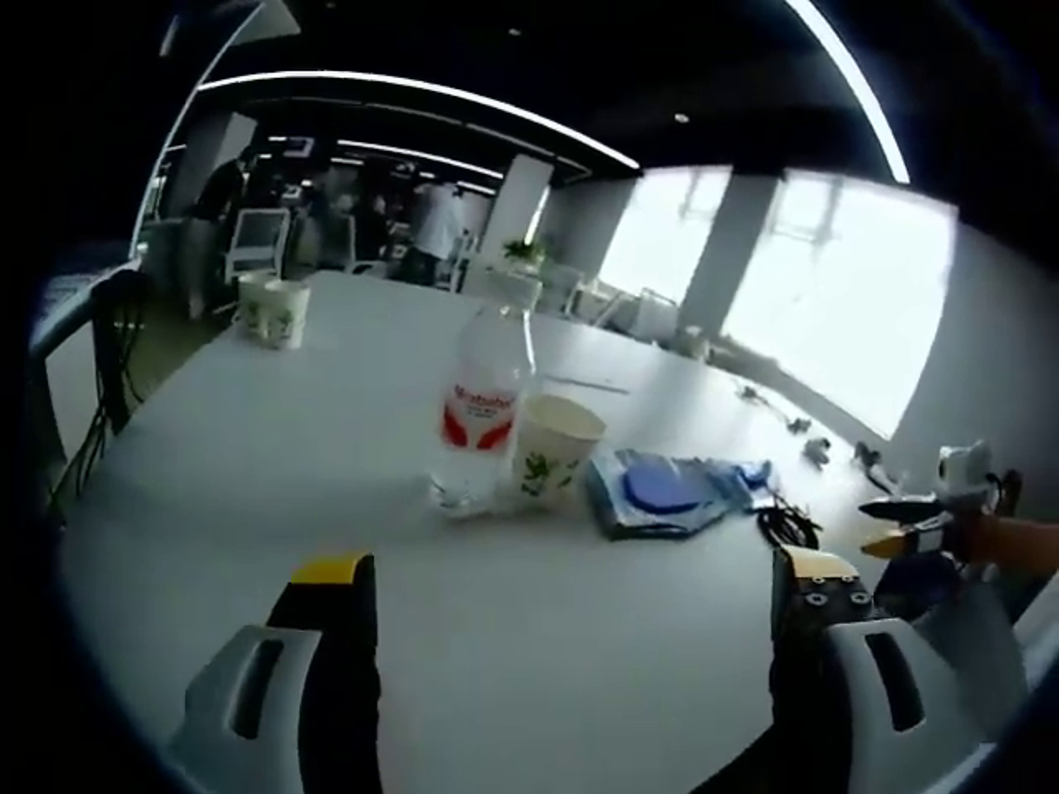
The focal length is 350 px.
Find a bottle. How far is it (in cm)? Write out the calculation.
Pixel: (490, 381)
Edges: (448, 383), (520, 402)
Span in pixels = sqrt((520 - 448)**2 + (402 - 383)**2) = 74 px
True span ~ 4.8 cm
Depth = focal length * true span / span in pixels = 350 * 4.8 / 74 = 22.7 cm
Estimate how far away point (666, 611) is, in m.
0.23
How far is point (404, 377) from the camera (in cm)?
41.6
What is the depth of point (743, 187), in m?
2.62
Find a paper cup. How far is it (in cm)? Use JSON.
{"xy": [560, 434], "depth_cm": 25.3}
